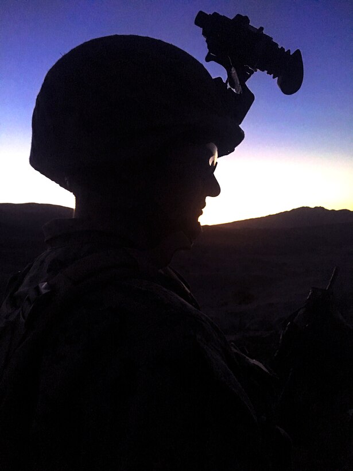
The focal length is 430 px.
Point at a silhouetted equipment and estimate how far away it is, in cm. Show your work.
Location: (248, 51)
Edge pixels: (194, 20), (301, 81)
Span in the image = sqrt((301 - 194)^2 + (81 - 20)^2) = 123 px
Physical span: about 16.0 cm
Depth = focal length * physical span / span in the image = 430 * 16.0 / 123 = 55.9 cm
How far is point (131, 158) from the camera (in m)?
0.43
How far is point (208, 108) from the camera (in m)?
0.46
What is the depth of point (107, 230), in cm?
41.0
